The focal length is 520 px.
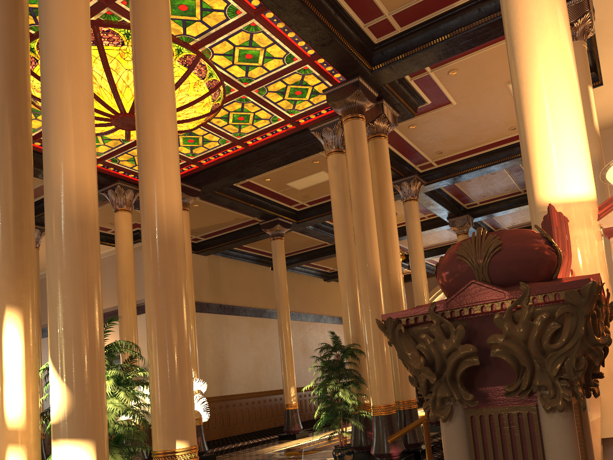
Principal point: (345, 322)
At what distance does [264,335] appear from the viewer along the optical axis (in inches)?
751

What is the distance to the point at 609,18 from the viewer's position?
25.9ft

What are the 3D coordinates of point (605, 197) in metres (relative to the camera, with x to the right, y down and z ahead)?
(3.24, -1.58, 6.59)

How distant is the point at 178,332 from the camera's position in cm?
430

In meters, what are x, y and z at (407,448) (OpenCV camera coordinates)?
(0.98, 1.99, 8.21)

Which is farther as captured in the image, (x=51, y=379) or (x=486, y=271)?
(x=51, y=379)

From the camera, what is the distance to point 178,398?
4224 mm

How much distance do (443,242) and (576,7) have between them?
1325 centimetres

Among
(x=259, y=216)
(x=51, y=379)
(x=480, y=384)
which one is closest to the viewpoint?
(x=480, y=384)

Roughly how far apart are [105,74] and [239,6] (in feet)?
6.74

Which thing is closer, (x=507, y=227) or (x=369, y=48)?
(x=369, y=48)

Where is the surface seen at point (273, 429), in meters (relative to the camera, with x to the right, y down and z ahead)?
(-2.47, 3.64, 17.71)

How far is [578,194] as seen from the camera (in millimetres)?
2739

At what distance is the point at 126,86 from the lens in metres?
7.25

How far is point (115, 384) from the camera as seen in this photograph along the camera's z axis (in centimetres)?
477

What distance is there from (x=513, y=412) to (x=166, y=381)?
3600 millimetres

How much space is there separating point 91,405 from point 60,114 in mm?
2079

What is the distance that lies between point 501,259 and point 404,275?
24.3 meters

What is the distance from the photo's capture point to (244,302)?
60.2ft

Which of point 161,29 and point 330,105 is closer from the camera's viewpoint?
point 161,29

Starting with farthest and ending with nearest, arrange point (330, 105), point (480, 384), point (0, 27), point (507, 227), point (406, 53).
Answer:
point (507, 227), point (330, 105), point (406, 53), point (0, 27), point (480, 384)

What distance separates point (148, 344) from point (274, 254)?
9.98 m

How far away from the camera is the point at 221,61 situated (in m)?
7.69
